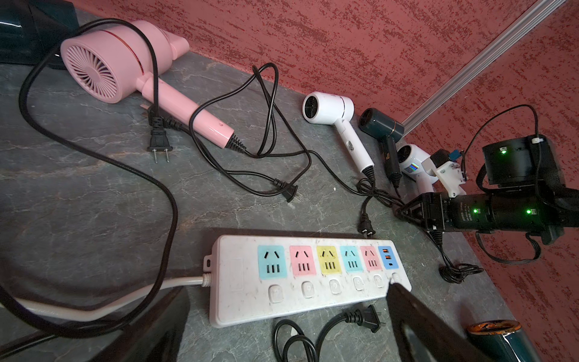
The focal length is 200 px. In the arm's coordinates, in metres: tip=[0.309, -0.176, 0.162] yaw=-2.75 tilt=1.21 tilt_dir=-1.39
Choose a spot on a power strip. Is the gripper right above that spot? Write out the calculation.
Power strip: pixel (274, 277)
Going straight down, the gripper lands at: (220, 325)
Gap right in the picture ≈ 0.050 m
Gap up in the picture ≈ 0.043 m
Picture right, in the arm's axes = (cos(yaw), sin(yaw)) = (cos(-2.75), sin(-2.75)) = (-0.924, -0.382)
Picture up, in the arm's axes = (-sin(yaw), cos(yaw)) = (0.382, -0.924)
Move = gap right × picture right + gap up × picture up = 0.050 × (-0.924, -0.382) + 0.043 × (0.382, -0.924) = (-0.030, -0.059) m
New position = tip + move = (0.309, -0.176) + (-0.030, -0.059) = (0.279, -0.235) m
Length of the move = √((-0.030)² + (-0.059)²) = 0.066 m
Lined up (within 0.02 m)? 0.066 ≥ 0.02, so no
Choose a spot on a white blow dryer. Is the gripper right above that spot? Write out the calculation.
White blow dryer: pixel (326, 108)
Going straight down, the gripper lands at: (220, 325)
Gap right in the picture ≈ 0.149 m
Gap up in the picture ≈ 0.378 m
Picture right, in the arm's axes = (cos(yaw), sin(yaw)) = (cos(-2.75), sin(-2.75)) = (-0.924, -0.382)
Picture up, in the arm's axes = (-sin(yaw), cos(yaw)) = (0.382, -0.924)
Move = gap right × picture right + gap up × picture up = 0.149 × (-0.924, -0.382) + 0.378 × (0.382, -0.924) = (0.007, -0.406) m
New position = tip + move = (0.309, -0.176) + (0.007, -0.406) = (0.316, -0.582) m
Length of the move = √(0.007² + (-0.406)²) = 0.406 m
Lined up (within 0.02 m)? 0.406 ≥ 0.02, so no
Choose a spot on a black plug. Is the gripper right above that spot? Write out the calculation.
Black plug: pixel (365, 318)
Going straight down, the gripper lands at: (220, 325)
Gap right in the picture ≈ 0.190 m
Gap up in the picture ≈ 0.016 m
Picture right, in the arm's axes = (cos(yaw), sin(yaw)) = (cos(-2.75), sin(-2.75)) = (-0.924, -0.382)
Picture up, in the arm's axes = (-sin(yaw), cos(yaw)) = (0.382, -0.924)
Move = gap right × picture right + gap up × picture up = 0.190 × (-0.924, -0.382) + 0.016 × (0.382, -0.924) = (-0.169, -0.087) m
New position = tip + move = (0.309, -0.176) + (-0.169, -0.087) = (0.140, -0.263) m
Length of the move = √((-0.169)² + (-0.087)²) = 0.190 m
Lined up (within 0.02 m)? 0.190 ≥ 0.02, so no
